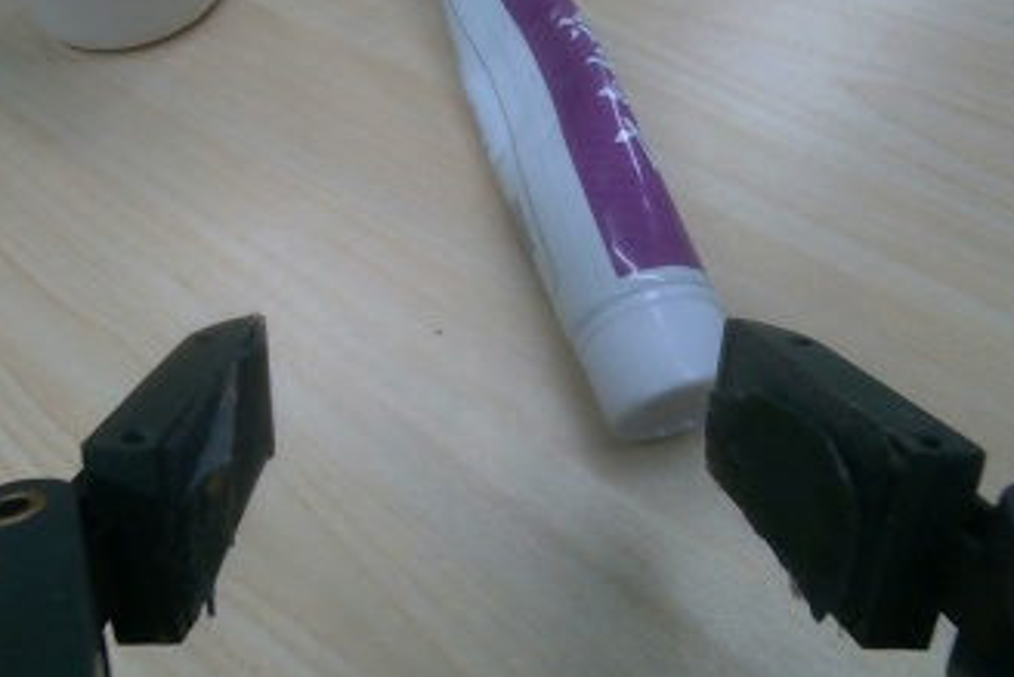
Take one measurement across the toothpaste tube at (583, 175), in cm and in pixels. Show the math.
Real size ≈ 3.0 cm
Edges: (512, 209), (644, 148)
Apparent size = √((644 − 512)² + (209 − 148)²) = 145 px
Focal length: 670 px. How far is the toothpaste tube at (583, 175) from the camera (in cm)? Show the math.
Depth = focal length × real size ÷ apparent size = 670 × 3.0 ÷ 145 = 13.9 cm
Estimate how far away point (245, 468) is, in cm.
8.6
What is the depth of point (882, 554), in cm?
6.6
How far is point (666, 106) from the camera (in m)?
0.189
